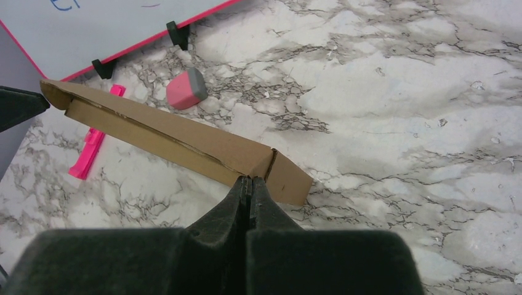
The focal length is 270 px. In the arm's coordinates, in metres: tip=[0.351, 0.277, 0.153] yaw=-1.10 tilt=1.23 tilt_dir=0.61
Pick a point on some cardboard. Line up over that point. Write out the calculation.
Cardboard: at (223, 156)
Going straight down, the gripper lands at: (300, 204)
Error right in the image ≈ -0.018 m
Error up in the image ≈ 0.017 m
Image right, in the arm's axes = (cos(yaw), sin(yaw)) = (cos(-1.10), sin(-1.10)) = (0.454, -0.891)
Image up, in the arm's axes = (-sin(yaw), cos(yaw)) = (0.891, 0.454)
Move = error right × image right + error up × image up = -0.018 × (0.454, -0.891) + 0.017 × (0.891, 0.454) = (0.007, 0.024) m
Target = tip + move = (0.351, 0.277) + (0.007, 0.024) = (0.358, 0.301) m
Length of the move = √(0.007² + 0.024²) = 0.025 m
Already lined up (within 0.02 m)? 0.025 ≥ 0.02, so no
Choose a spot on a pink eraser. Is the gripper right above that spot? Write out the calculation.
Pink eraser: at (187, 92)
Going straight down, the gripper lands at: (300, 204)
Error right in the image ≈ -0.142 m
Error up in the image ≈ 0.153 m
Image right, in the arm's axes = (cos(yaw), sin(yaw)) = (cos(-1.10), sin(-1.10)) = (0.454, -0.891)
Image up, in the arm's axes = (-sin(yaw), cos(yaw)) = (0.891, 0.454)
Move = error right × image right + error up × image up = -0.142 × (0.454, -0.891) + 0.153 × (0.891, 0.454) = (0.072, 0.196) m
Target = tip + move = (0.351, 0.277) + (0.072, 0.196) = (0.423, 0.473) m
Length of the move = √(0.072² + 0.196²) = 0.209 m
Lined up (within 0.02 m)? 0.209 ≥ 0.02, so no
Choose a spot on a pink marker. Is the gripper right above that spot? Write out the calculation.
Pink marker: at (79, 170)
Going straight down, the gripper lands at: (300, 204)
Error right in the image ≈ -0.344 m
Error up in the image ≈ 0.074 m
Image right, in the arm's axes = (cos(yaw), sin(yaw)) = (cos(-1.10), sin(-1.10)) = (0.454, -0.891)
Image up, in the arm's axes = (-sin(yaw), cos(yaw)) = (0.891, 0.454)
Move = error right × image right + error up × image up = -0.344 × (0.454, -0.891) + 0.074 × (0.891, 0.454) = (-0.090, 0.340) m
Target = tip + move = (0.351, 0.277) + (-0.090, 0.340) = (0.261, 0.617) m
Length of the move = √((-0.090)² + 0.340²) = 0.352 m
Lined up (within 0.02 m)? 0.352 ≥ 0.02, so no
